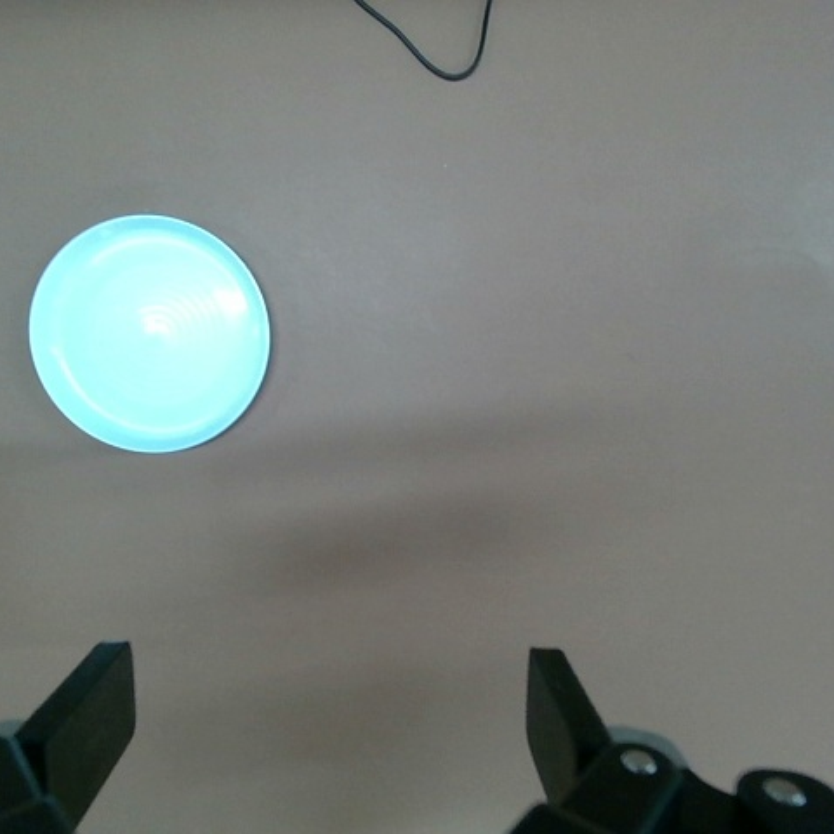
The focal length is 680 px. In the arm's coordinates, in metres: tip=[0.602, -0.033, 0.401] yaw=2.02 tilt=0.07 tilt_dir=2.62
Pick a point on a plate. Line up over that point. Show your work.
Plate: pixel (146, 311)
Where the gripper would land: (337, 453)
Offset right in the image ≈ -0.151 m
Offset up in the image ≈ 0.118 m
Image right, in the arm's axes = (cos(yaw), sin(yaw)) = (cos(2.02), sin(2.02)) = (-0.434, 0.901)
Image up, in the arm's axes = (-sin(yaw), cos(yaw)) = (-0.901, -0.434)
Move = offset right × image right + offset up × image up = -0.151 × (-0.434, 0.901) + 0.118 × (-0.901, -0.434) = (-0.041, -0.187) m
Goal = tip + move = (0.602, -0.033) + (-0.041, -0.187) = (0.561, -0.220) m
Distance to move = √((-0.041)² + (-0.187)²) = 0.191 m
Lined up before moving (within 0.02 m)? 0.191 ≥ 0.02, so no
